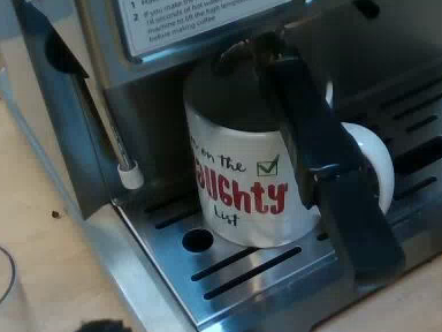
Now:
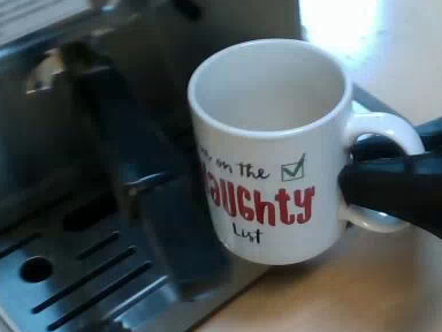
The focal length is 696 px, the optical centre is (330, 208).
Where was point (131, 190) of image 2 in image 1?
[314, 177]
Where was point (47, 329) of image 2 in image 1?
[204, 296]
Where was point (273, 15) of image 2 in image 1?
[439, 18]
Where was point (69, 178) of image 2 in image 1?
hidden
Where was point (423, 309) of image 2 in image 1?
out of view
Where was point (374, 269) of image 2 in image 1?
out of view
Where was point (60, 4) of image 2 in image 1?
out of view
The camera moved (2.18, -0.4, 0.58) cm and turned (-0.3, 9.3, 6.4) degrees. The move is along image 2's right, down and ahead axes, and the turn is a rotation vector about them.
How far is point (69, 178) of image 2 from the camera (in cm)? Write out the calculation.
Match in image 1: hidden, so can't triangulate
Depth by eye ≈ 44.7 cm
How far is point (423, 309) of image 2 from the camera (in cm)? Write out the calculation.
Match in image 1: out of view, so can't triangulate
Depth by eye ≈ 47.0 cm
